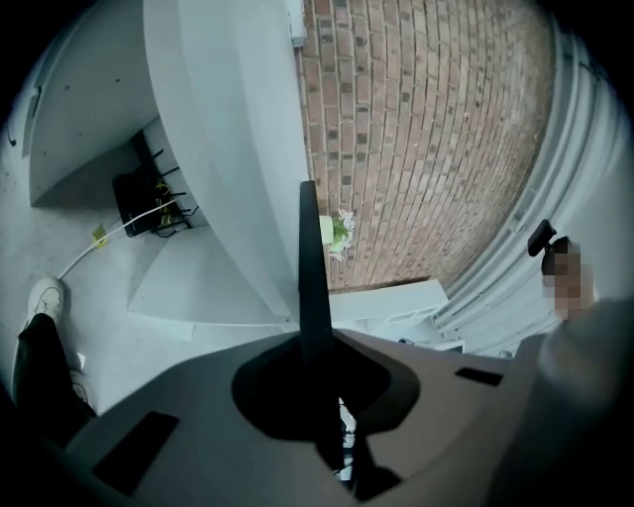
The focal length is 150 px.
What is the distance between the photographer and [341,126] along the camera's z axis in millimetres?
464

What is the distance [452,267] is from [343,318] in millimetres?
1080

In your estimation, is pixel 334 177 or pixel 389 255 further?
pixel 389 255

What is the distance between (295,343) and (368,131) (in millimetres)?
694

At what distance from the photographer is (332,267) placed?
1.096 meters

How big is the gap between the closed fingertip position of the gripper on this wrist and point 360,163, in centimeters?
66.1

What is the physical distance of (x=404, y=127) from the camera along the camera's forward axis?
0.436 meters

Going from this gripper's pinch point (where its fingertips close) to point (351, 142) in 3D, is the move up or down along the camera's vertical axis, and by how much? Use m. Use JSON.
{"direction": "up", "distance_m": 0.501}

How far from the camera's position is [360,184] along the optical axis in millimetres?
640

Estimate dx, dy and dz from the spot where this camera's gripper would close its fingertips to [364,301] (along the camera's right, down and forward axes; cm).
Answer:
(41.0, 37.0, 113.7)

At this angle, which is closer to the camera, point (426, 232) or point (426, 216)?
point (426, 216)

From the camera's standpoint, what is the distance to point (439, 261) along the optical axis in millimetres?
1009

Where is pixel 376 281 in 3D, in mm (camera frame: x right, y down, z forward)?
(520, 242, 1221)

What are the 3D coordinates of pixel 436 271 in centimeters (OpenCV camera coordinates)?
(105.9, 16.1, 110.8)

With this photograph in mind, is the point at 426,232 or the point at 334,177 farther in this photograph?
the point at 426,232

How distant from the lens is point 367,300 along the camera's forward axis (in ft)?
4.103

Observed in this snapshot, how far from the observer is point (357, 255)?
993 mm

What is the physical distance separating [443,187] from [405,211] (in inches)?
9.48

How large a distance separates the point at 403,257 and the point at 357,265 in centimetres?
34.8

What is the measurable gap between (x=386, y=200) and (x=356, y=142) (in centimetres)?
32.3

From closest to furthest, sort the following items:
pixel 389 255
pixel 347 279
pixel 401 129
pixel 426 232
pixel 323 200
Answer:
pixel 401 129, pixel 323 200, pixel 426 232, pixel 389 255, pixel 347 279

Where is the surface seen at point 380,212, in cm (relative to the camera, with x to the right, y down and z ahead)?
(34.2, -22.0, 74.1)

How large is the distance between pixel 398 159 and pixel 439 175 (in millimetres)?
243

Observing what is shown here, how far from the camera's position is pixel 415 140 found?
464 mm

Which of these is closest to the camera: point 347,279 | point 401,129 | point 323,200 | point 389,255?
point 401,129

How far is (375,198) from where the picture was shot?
27.01 inches
